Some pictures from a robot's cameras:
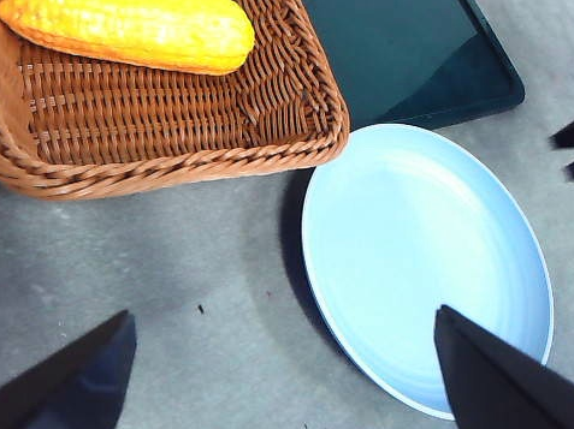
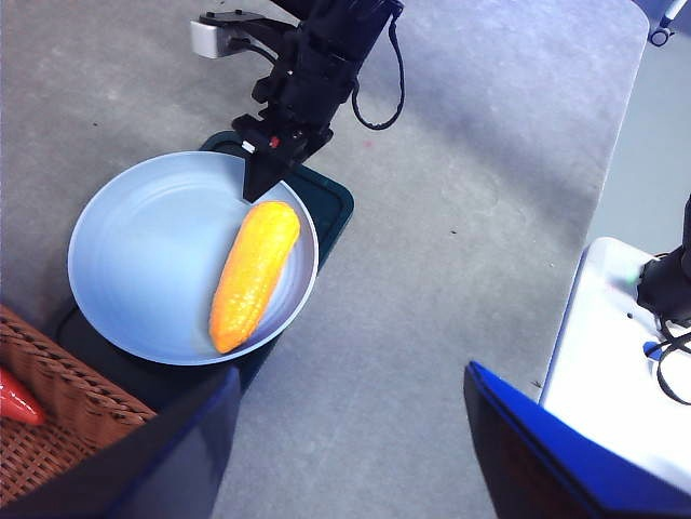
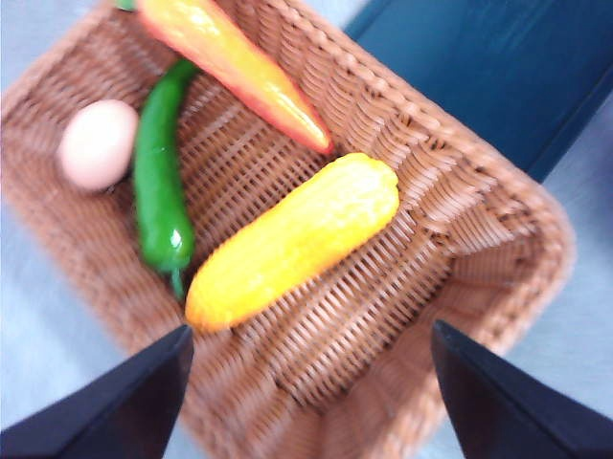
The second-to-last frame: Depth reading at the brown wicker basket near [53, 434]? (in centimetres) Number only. 35.6
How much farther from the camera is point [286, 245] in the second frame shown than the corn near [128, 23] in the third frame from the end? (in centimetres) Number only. 14.9
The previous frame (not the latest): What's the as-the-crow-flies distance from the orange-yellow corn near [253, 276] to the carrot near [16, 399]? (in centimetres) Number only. 18.6
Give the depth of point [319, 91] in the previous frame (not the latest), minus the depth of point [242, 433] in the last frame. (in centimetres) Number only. 17.4
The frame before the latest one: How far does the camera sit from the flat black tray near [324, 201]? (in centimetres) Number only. 49.2
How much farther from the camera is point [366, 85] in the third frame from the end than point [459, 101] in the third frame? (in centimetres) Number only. 14.6
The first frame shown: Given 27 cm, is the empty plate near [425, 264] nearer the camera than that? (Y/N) N.
